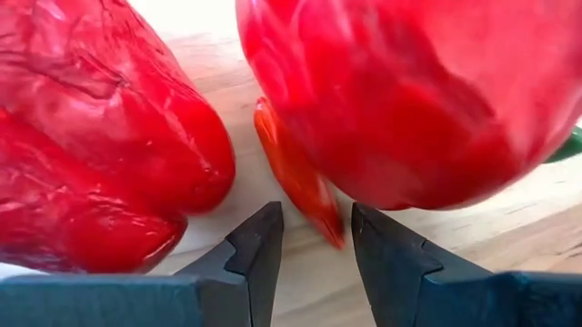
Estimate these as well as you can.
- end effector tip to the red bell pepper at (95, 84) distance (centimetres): 7.9
